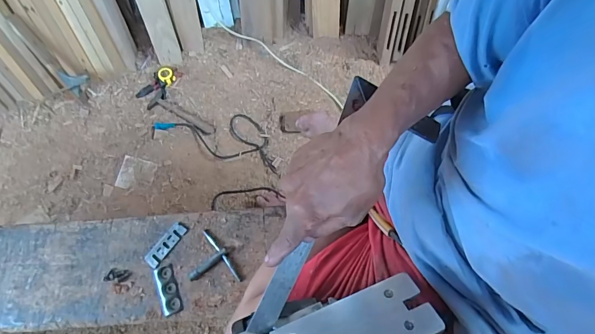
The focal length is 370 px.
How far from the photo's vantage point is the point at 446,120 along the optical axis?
0.50 meters

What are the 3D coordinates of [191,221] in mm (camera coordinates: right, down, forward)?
(-184, 95, 650)

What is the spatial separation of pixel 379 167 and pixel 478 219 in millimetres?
123

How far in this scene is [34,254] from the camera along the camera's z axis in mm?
651

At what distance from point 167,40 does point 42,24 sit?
1.308 ft

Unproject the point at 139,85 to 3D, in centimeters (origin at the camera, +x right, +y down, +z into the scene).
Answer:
(-60.5, -31.4, 143.3)

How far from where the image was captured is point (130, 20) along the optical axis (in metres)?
1.47

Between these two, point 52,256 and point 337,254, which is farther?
point 52,256

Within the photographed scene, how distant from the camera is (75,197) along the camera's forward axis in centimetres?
132.4

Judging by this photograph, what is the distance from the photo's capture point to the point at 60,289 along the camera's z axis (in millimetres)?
629

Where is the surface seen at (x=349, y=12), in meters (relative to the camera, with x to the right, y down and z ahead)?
(0.193, -0.579, 1.400)

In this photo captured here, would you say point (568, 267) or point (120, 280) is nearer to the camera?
point (568, 267)

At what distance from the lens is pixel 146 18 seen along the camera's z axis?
1.35 metres

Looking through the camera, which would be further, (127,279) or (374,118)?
(127,279)

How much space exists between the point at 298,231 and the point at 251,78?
3.846ft

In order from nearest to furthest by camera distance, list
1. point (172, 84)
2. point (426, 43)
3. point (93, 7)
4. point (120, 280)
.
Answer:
point (426, 43) → point (120, 280) → point (93, 7) → point (172, 84)

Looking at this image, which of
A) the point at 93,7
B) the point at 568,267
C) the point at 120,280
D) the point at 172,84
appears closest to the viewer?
the point at 568,267

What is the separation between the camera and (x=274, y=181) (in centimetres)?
130.5

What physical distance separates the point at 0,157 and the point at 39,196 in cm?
23.2

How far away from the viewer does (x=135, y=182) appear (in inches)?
53.18

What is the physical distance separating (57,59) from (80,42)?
0.358 ft

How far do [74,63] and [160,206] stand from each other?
0.63 m

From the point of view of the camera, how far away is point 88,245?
0.65m
